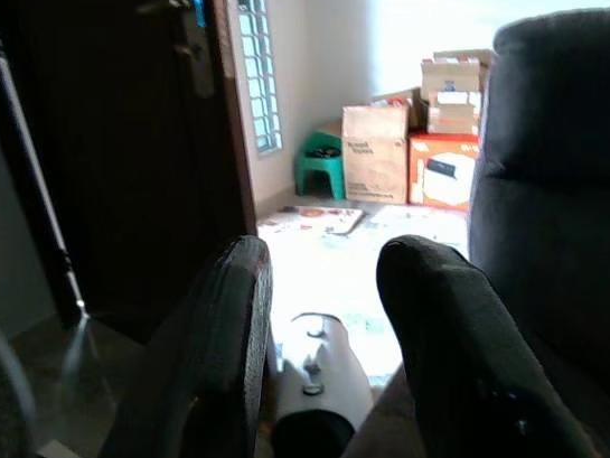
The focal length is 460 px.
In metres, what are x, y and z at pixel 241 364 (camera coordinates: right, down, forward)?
(-0.009, 0.018, 0.062)

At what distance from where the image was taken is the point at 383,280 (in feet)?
0.339

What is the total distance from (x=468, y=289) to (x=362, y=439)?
42.7cm

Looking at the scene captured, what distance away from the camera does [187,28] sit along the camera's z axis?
880 millimetres

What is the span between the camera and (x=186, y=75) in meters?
0.931

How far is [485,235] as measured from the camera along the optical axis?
63.5 centimetres

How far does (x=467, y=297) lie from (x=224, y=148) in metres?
0.912

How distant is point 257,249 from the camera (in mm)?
93

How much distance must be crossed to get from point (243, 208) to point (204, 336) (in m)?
0.922

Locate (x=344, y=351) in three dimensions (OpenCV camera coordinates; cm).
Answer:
(9.4, 29.0, 108.0)

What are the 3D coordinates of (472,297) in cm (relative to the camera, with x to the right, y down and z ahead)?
(2.6, 1.1, 7.0)

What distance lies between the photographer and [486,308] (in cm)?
6.8

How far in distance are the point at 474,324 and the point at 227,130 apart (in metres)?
0.900

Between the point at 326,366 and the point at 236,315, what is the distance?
96.8cm

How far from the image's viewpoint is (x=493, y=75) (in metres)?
0.644

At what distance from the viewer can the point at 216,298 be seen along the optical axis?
0.231 ft

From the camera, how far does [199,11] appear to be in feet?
2.775
